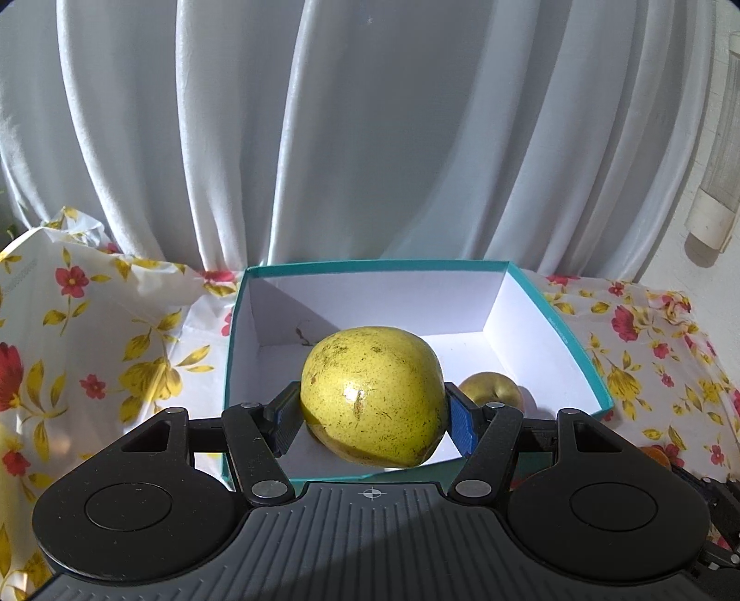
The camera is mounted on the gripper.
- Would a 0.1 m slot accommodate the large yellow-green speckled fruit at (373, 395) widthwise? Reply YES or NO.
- YES
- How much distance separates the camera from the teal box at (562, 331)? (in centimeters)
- about 28.8 cm
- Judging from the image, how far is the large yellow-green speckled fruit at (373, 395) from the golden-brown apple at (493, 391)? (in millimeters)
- about 212 mm
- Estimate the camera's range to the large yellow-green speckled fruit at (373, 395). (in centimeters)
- about 11.1 cm
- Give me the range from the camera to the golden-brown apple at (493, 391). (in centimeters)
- about 28.7 cm
